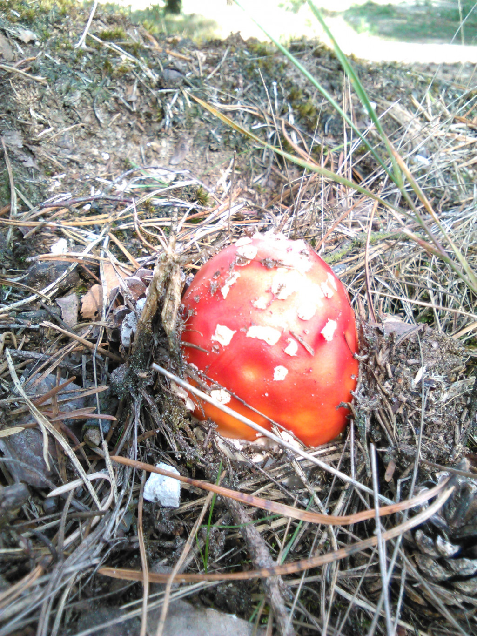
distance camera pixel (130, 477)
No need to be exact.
14 centimeters
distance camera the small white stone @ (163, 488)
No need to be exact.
13 centimeters
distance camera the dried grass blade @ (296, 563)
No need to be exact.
11 centimeters
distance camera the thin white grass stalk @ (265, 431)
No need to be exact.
11 centimeters
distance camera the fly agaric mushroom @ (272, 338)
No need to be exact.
13 centimeters
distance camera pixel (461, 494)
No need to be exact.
12 centimeters
